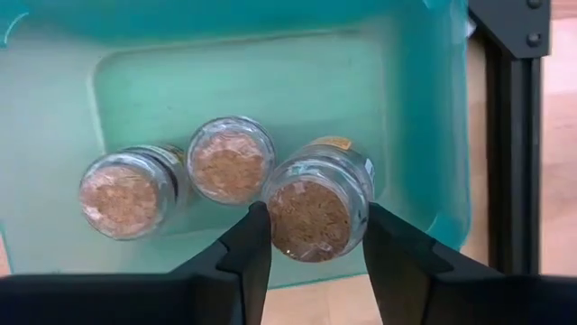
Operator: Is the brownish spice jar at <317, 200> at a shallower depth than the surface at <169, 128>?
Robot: yes
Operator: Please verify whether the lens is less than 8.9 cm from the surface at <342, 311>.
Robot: no
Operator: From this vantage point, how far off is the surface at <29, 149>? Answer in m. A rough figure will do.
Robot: Maybe 0.16 m.
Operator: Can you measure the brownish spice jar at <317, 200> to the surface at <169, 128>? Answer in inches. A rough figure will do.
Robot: 5 in or so.
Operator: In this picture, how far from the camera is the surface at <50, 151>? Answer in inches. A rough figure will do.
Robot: The camera is 6 in from the surface at <50, 151>.
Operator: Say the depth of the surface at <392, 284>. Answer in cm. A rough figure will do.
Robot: Maybe 8 cm.
